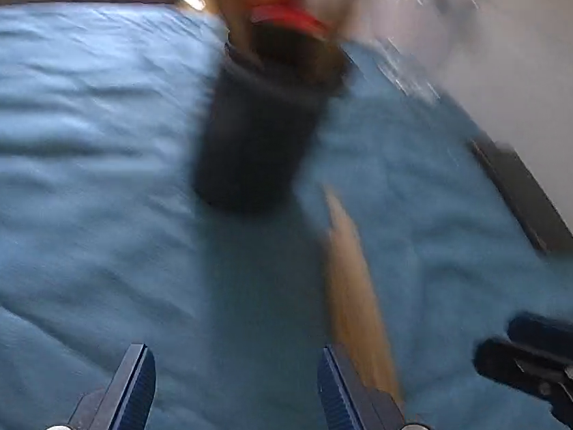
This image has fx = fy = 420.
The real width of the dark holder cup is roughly 5.7 cm.
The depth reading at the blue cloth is 21.0 cm.
